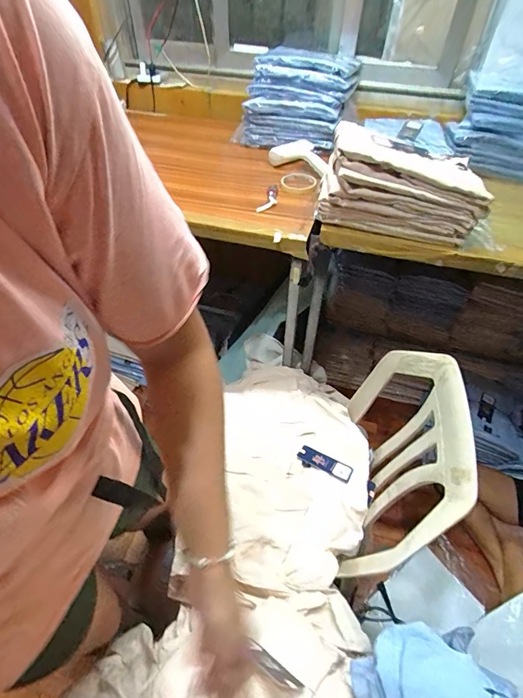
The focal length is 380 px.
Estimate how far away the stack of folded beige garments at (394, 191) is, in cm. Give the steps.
Edges: (326, 170), (487, 215)
Actual size ≈ 32.3 cm
Size in the image = √((487 − 326)² + (215 − 170)²) = 167 px
Depth = focal length × actual size / size in the image = 380 × 32.3 / 167 = 73.5 cm
